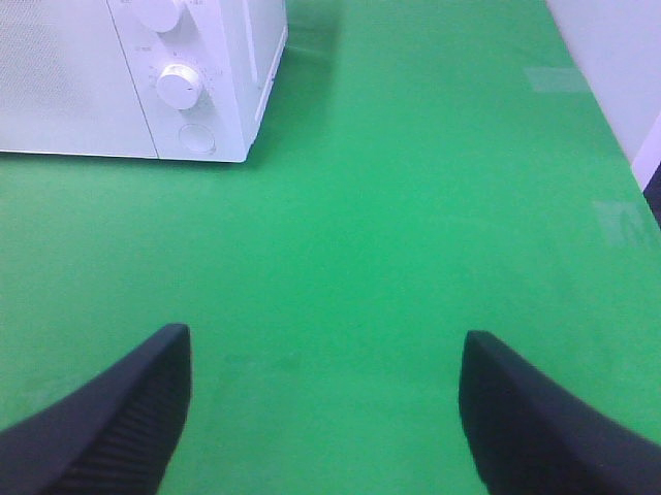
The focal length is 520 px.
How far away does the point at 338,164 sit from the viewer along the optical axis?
545 mm

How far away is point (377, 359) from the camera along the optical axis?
0.39 meters

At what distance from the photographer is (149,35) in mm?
432

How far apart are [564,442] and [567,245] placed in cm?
42.5

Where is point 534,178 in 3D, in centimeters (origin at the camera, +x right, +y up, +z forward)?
(20.6, 5.1, 52.6)

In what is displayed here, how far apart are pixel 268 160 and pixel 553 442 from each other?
0.49m

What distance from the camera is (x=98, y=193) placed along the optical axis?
51.9 cm

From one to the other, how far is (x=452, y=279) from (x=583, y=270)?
0.368ft

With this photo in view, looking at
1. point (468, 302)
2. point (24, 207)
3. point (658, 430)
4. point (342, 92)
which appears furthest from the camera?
point (342, 92)

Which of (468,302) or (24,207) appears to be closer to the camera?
(468,302)

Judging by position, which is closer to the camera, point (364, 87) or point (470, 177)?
point (470, 177)

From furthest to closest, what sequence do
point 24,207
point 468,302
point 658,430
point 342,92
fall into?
1. point 342,92
2. point 24,207
3. point 468,302
4. point 658,430

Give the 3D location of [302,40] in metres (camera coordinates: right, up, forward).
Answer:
(-0.041, 0.265, 0.727)

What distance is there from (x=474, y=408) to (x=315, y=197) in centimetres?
40.7

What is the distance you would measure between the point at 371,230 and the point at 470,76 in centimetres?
29.8

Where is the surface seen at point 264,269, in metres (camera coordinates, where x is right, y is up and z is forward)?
(-0.058, -0.035, 0.451)

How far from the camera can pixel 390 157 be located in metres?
0.55

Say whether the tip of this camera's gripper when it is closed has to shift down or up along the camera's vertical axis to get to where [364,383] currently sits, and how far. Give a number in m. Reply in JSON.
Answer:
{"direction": "down", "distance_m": 0.081}

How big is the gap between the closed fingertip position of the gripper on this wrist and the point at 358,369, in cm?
27.6

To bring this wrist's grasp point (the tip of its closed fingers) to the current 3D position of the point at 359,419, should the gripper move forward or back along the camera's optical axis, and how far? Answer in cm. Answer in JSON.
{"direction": "forward", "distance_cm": 24.0}

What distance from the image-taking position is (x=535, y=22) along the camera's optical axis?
29.63 inches

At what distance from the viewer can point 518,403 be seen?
9.4cm

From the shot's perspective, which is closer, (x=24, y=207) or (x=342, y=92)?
(x=24, y=207)

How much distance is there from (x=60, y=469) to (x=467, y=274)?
410 millimetres

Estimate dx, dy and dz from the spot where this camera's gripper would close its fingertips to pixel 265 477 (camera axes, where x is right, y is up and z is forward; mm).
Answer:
(-42, -130, 216)

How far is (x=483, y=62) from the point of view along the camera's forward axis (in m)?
0.68

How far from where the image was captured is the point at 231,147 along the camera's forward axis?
51.4 cm
